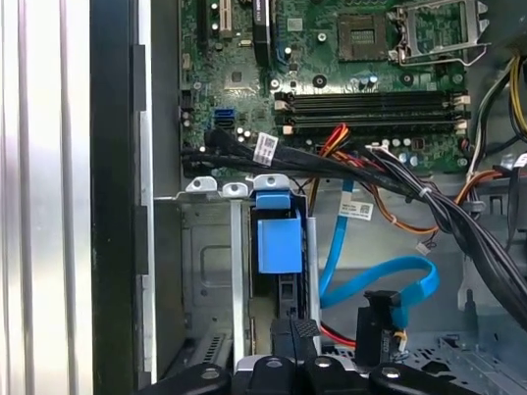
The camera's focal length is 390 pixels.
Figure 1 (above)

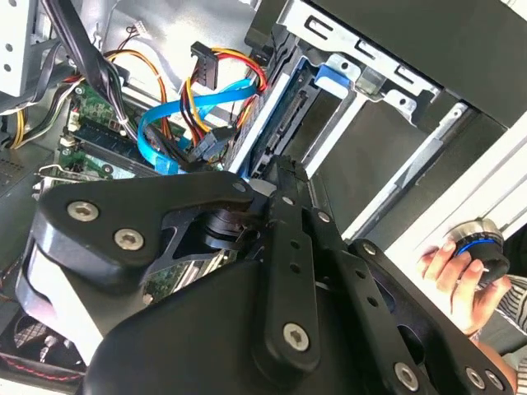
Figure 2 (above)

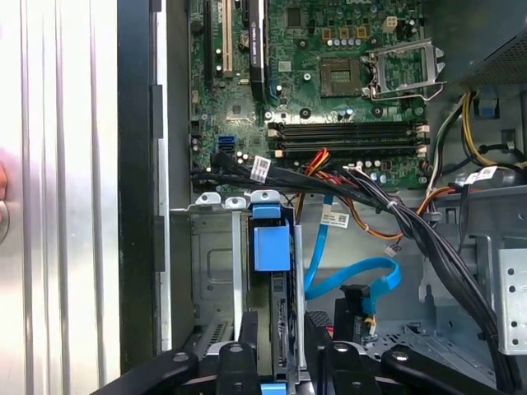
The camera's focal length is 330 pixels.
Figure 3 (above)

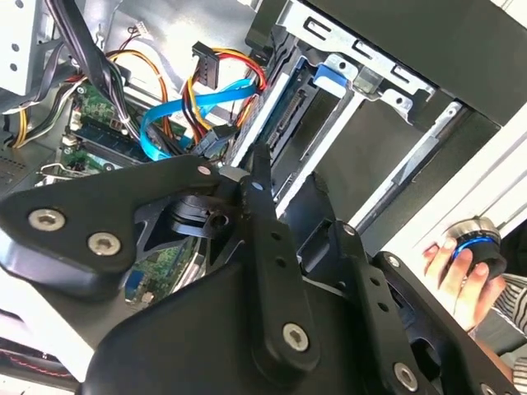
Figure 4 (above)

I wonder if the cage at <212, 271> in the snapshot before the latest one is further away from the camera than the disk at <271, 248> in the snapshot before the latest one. Yes
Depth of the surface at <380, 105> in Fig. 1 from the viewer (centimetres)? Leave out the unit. 32.1
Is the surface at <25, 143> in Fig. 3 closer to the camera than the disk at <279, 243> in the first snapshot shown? No
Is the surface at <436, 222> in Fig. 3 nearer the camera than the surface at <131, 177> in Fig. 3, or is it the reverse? surface at <131, 177> in Fig. 3
